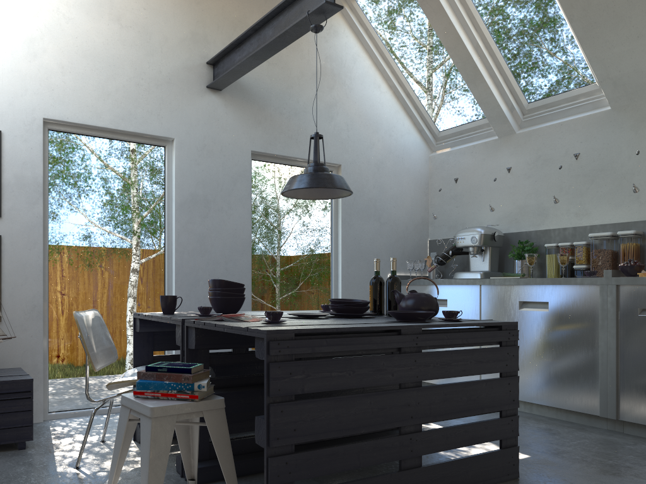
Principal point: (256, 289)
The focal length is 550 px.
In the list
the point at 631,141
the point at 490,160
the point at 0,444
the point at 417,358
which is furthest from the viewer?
the point at 490,160

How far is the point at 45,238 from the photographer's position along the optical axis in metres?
3.91

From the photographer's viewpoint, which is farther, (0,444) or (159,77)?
(159,77)

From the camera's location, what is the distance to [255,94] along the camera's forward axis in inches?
186

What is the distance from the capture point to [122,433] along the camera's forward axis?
227 centimetres

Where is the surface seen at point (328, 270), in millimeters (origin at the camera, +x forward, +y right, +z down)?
(5205, 695, -173)

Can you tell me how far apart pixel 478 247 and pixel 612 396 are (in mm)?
1684

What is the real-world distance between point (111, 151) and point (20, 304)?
4.37 ft

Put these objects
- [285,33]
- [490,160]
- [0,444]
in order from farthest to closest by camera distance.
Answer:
[490,160] > [285,33] > [0,444]

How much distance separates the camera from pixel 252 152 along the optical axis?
15.6 feet

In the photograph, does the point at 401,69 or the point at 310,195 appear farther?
the point at 401,69

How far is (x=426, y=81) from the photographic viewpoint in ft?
17.4

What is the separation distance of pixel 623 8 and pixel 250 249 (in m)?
3.11

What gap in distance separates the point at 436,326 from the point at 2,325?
2803mm

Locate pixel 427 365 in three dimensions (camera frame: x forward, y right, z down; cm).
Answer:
(246, 77, 34)

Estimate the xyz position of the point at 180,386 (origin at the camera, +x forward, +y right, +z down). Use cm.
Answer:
(221, -30, 39)

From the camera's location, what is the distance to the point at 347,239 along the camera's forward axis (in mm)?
5229

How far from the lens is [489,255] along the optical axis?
490cm

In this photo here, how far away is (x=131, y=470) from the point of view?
2853 millimetres

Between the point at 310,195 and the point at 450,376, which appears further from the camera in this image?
the point at 310,195

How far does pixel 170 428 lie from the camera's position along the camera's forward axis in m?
2.11

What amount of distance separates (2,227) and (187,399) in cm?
225

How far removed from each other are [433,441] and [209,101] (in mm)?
3209
